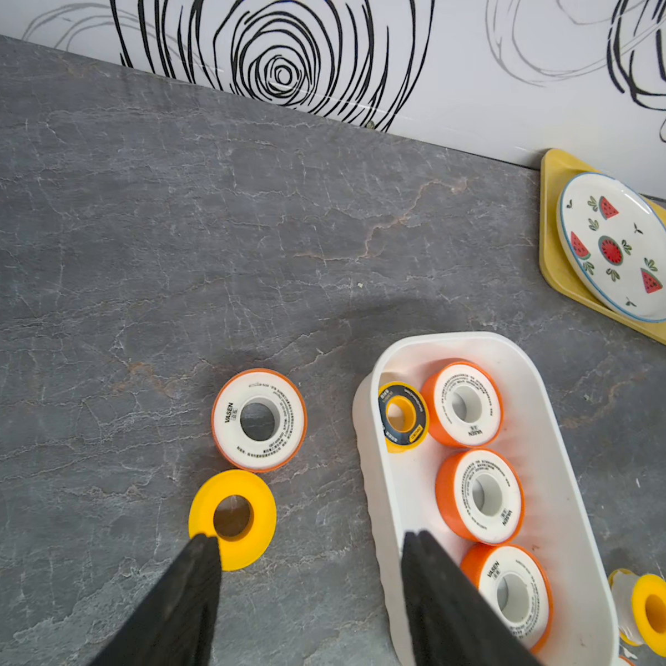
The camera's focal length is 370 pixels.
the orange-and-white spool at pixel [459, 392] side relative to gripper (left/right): right
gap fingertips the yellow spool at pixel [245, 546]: 17.5 cm
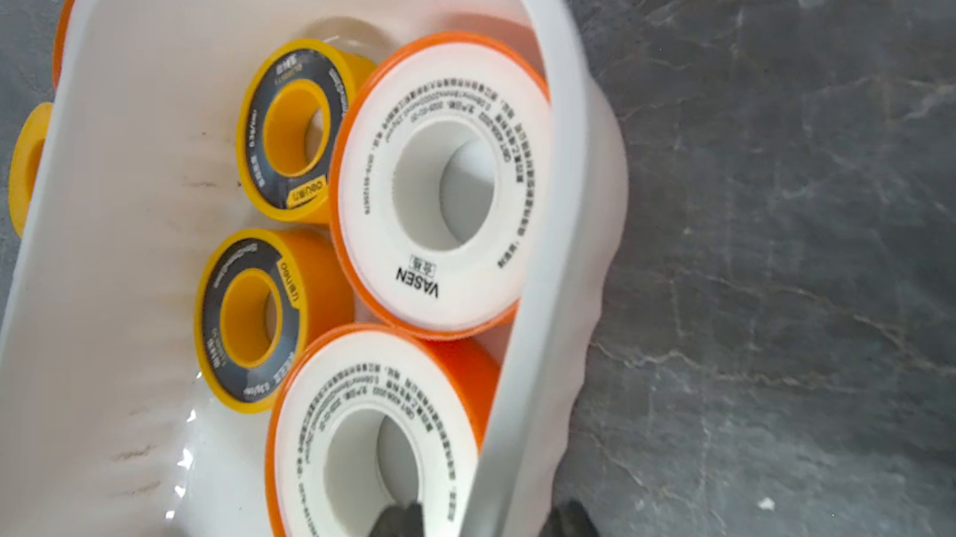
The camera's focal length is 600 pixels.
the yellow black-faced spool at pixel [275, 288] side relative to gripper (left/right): left
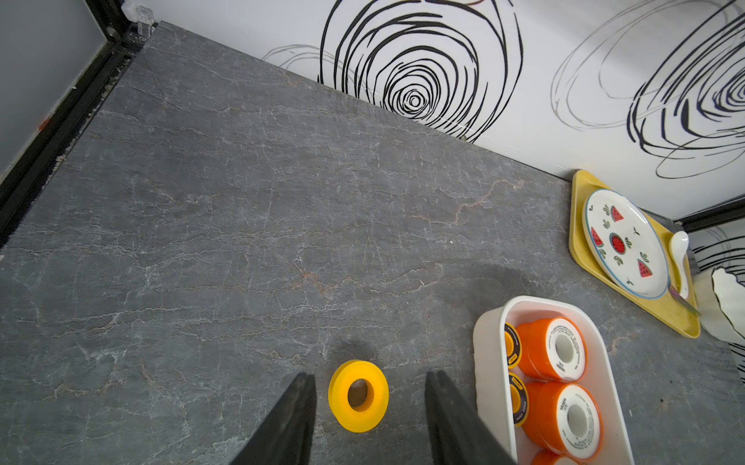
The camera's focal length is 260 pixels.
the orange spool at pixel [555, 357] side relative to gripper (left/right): right
